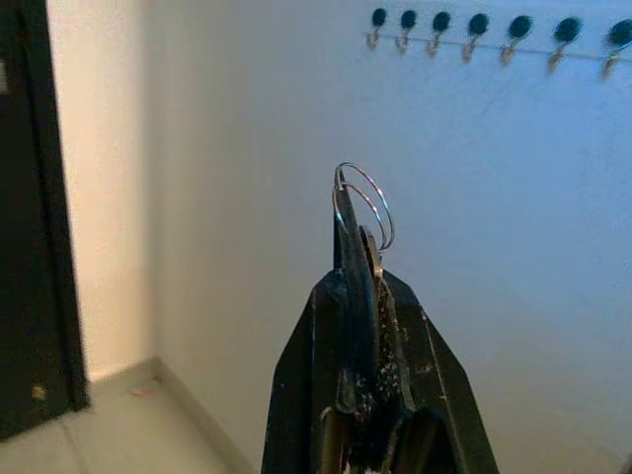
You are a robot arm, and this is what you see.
Question: Could you figure out which of the spot at x=55, y=114 and the spot at x=79, y=292 is farther away? Answer in JSON.
Answer: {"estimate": "spot at x=79, y=292"}

Question: Work out how far the dark door seen at x=35, y=218 is from the camera's viewpoint. Measure in cm. Answer in JSON.
Answer: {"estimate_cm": 83.8}

Question: Is the spot at x=543, y=186 further back in the scene than the spot at x=336, y=65? Answer in JSON.
Answer: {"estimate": false}

Question: Give the depth of the spot at x=532, y=104 relative to the camera. Measure in cm. Answer in JSON.
Answer: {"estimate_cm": 41.7}

Question: How far away does the spot at x=433, y=184 sit from the point where this was shot in cm? Answer in JSON.
Answer: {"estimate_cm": 50.0}

